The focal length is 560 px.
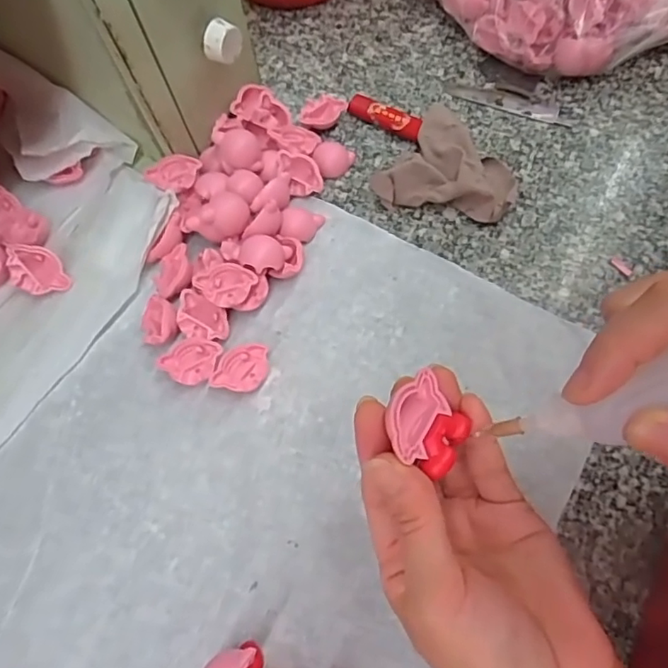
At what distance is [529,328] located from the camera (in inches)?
13.92

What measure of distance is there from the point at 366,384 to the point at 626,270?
0.194 m

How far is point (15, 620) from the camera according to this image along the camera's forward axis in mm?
312

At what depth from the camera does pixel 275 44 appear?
0.481 meters

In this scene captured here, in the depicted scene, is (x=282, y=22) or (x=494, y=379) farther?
(x=282, y=22)

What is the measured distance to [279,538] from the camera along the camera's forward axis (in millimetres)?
315

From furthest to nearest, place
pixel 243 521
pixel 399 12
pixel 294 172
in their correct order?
pixel 399 12 > pixel 294 172 > pixel 243 521

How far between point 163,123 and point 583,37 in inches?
12.37

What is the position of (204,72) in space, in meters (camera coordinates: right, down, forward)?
(-0.087, -0.181, 0.397)

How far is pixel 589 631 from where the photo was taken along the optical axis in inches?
7.57

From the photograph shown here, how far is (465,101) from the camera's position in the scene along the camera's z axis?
43.9 cm

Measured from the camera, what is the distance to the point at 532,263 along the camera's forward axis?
375mm

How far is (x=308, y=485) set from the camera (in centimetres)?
32.8

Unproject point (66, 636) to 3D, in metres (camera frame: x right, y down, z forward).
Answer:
(-0.135, 0.155, 0.307)

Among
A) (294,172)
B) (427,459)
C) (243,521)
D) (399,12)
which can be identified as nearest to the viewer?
(427,459)

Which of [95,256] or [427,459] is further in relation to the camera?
[95,256]

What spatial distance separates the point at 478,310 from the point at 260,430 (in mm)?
158

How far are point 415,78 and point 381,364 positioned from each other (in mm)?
253

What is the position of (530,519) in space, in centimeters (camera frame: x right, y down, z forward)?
(8.1, 7.6, 22.5)

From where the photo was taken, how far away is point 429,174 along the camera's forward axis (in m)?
0.386

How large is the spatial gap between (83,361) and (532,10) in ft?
1.365

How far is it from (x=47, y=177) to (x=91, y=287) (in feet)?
0.277
